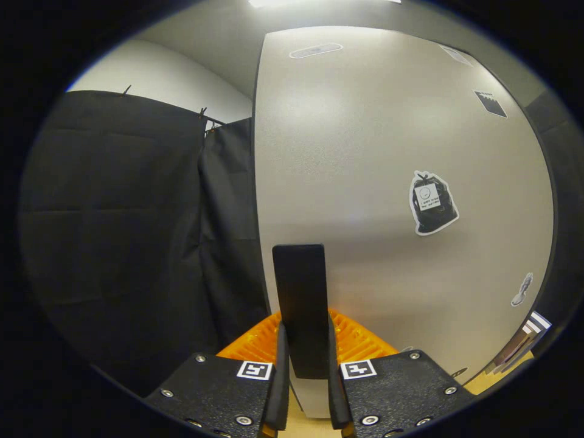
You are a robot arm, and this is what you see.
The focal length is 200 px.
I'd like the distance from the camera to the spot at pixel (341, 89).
13 cm
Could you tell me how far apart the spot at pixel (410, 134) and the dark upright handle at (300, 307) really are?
16 cm
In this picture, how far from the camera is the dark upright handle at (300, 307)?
11 cm
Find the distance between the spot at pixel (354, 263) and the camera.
13 cm
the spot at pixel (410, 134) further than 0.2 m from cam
No
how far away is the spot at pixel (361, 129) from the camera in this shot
13 cm
